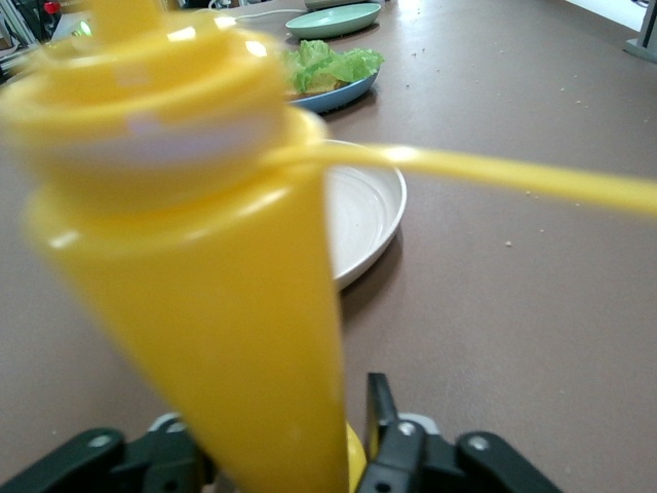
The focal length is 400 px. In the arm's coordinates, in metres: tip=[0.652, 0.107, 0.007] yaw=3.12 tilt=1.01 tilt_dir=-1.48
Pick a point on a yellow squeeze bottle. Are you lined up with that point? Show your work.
Yellow squeeze bottle: at (147, 122)
Where the gripper would land if it went straight down: (304, 392)
Gap right in the image ≈ -0.004 m
Gap up in the image ≈ -0.013 m, ignoring height (the point only appears above the landing spot because of the viewpoint)
Image right, in the arm's axes = (cos(yaw), sin(yaw)) = (cos(3.12), sin(3.12)) = (-1.000, 0.022)
Image up, in the arm's axes = (-sin(yaw), cos(yaw)) = (-0.022, -1.000)
Move = gap right × image right + gap up × image up = -0.004 × (-1.000, 0.022) + (-0.013) × (-0.022, -1.000) = (0.004, 0.013) m
Goal = tip + move = (0.652, 0.107) + (0.004, 0.013) = (0.656, 0.120) m
Distance to move = √(0.004² + 0.013²) = 0.014 m
Lined up (within 0.02 m)? 0.014 < 0.02, so yes
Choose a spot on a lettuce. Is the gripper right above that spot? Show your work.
Lettuce: at (313, 66)
Where the gripper would land if it went straight down: (304, 392)
Gap right in the image ≈ -0.002 m
Gap up in the image ≈ 0.401 m
Image right, in the arm's axes = (cos(yaw), sin(yaw)) = (cos(3.12), sin(3.12)) = (-1.000, 0.022)
Image up, in the arm's axes = (-sin(yaw), cos(yaw)) = (-0.022, -1.000)
Move = gap right × image right + gap up × image up = -0.002 × (-1.000, 0.022) + 0.401 × (-0.022, -1.000) = (-0.007, -0.401) m
Goal = tip + move = (0.652, 0.107) + (-0.007, -0.401) = (0.645, -0.294) m
Distance to move = √((-0.007)² + (-0.401)²) = 0.401 m
Lined up (within 0.02 m)? 0.401 ≥ 0.02, so no
